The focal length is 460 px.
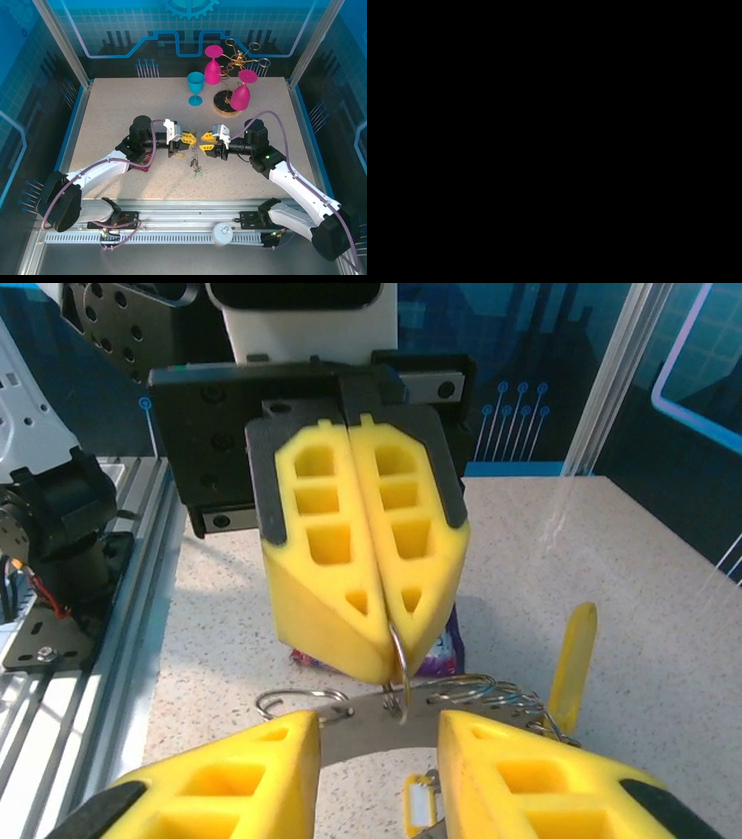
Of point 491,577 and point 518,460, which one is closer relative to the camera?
point 491,577

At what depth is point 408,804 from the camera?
330mm

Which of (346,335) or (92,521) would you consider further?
(92,521)

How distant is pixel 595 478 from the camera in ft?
2.639

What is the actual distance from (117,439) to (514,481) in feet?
2.072

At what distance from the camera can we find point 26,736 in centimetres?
34.3

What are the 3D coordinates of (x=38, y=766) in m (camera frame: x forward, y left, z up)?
(0.327, 0.243, -0.146)

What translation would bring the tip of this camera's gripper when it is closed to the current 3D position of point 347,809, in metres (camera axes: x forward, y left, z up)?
(0.232, 0.019, -0.141)

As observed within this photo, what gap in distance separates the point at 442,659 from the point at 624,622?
0.246 metres

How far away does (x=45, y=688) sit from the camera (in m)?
0.377

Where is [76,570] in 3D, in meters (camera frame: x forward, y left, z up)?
(0.411, 0.270, -0.004)

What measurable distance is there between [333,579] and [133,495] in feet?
2.028

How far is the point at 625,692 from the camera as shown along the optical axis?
43.3 cm

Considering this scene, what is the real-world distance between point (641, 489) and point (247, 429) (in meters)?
0.793

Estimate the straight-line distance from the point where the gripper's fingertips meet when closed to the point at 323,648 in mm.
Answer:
24

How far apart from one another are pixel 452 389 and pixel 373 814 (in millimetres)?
294

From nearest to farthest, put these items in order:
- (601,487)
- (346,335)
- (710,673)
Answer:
1. (346,335)
2. (710,673)
3. (601,487)

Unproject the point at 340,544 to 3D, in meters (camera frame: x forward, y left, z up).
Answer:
(0.109, 0.007, 0.005)

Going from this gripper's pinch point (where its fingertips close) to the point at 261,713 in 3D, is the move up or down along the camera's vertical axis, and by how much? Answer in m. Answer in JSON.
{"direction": "down", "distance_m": 0.089}

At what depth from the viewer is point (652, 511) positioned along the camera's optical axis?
725 millimetres

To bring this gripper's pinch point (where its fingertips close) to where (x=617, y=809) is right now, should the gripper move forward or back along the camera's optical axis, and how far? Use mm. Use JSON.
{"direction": "back", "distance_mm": 36}

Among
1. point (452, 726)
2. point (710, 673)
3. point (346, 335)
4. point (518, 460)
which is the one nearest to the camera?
point (452, 726)

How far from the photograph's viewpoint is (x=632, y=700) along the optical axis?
426mm

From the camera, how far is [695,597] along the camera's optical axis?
1.846 ft

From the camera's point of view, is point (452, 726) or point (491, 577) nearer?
point (452, 726)

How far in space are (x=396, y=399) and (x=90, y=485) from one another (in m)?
0.360

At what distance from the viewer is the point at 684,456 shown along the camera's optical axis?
665mm
